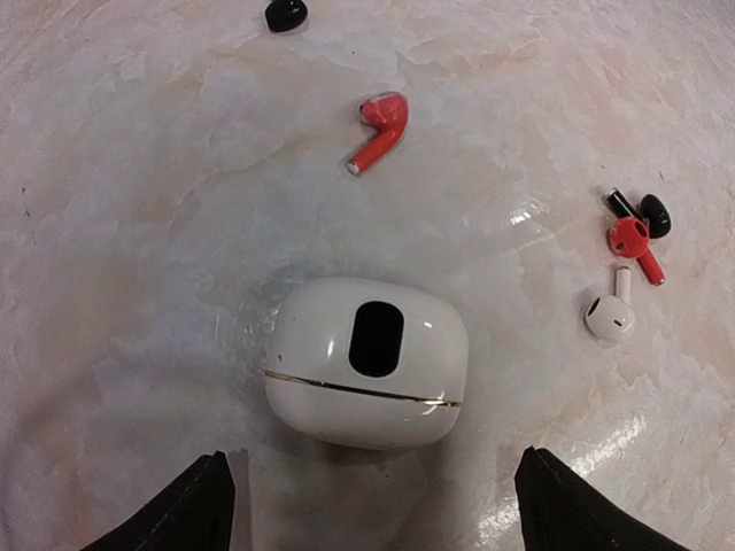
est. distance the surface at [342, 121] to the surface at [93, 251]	10.2 centimeters.
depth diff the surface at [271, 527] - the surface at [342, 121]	-3.6 centimeters.
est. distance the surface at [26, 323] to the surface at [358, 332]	12.4 centimeters.
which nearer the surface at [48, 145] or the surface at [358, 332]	The surface at [358, 332].
